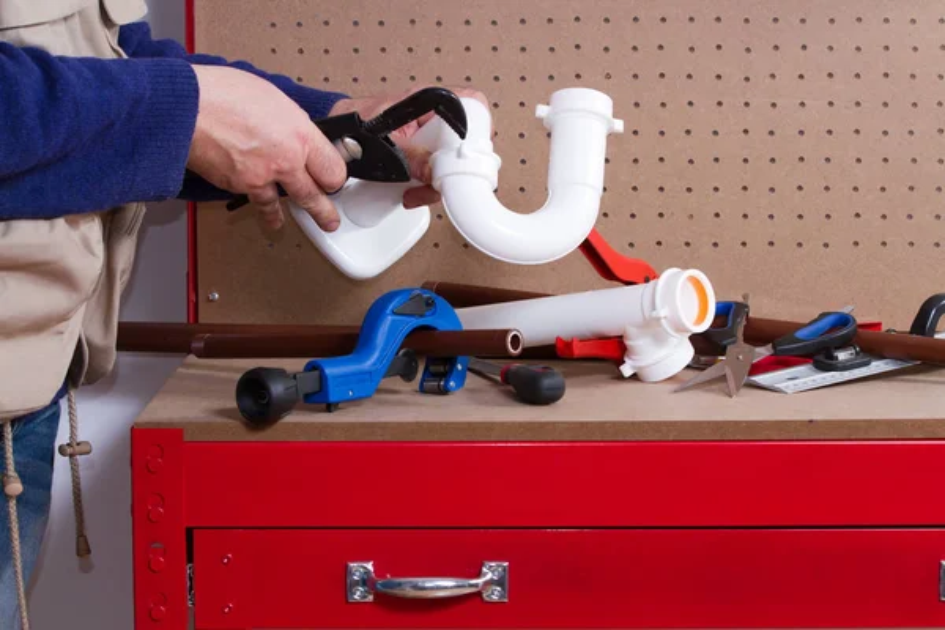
Measure longest side of the white pipe fitting located at (478, 196).
Answer: 267mm
How long is the copper pipe located at (348, 344)?
Answer: 262mm
What does the copper pipe located at (348, 344) measure across?
Answer: 18mm
From end to end, how long is the blue pipe cutter located at (361, 363)?
Answer: 179mm
How far does the camera sit from the tan rope cord located at (76, 478)?
Answer: 1186mm
